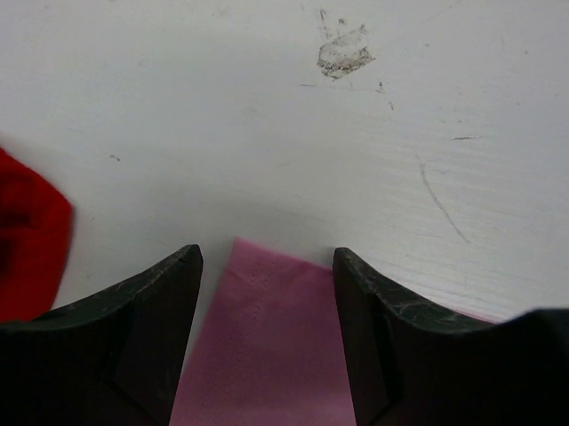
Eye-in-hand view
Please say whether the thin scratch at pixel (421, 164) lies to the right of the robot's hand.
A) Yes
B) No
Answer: A)
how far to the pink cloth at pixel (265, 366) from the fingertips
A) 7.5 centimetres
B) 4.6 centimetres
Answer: B)
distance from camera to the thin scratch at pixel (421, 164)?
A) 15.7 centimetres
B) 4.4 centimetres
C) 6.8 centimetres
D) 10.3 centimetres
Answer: A)
